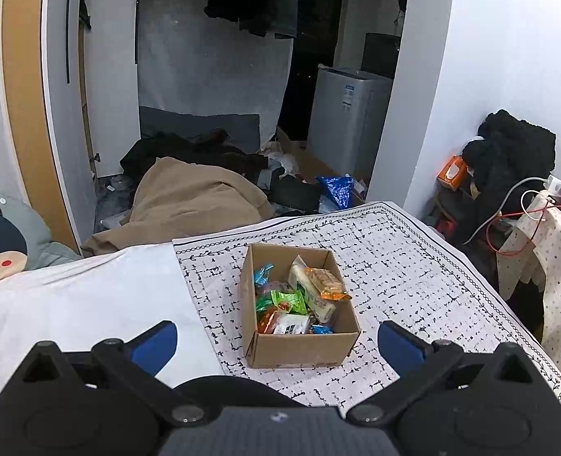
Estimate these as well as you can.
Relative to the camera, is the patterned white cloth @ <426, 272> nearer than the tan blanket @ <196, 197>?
yes
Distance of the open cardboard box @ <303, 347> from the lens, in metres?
0.401m
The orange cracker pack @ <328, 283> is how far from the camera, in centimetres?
46.4cm
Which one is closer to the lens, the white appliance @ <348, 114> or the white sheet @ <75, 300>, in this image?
the white sheet
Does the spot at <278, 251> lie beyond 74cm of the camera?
no
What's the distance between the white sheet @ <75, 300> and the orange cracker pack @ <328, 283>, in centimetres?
47.9cm
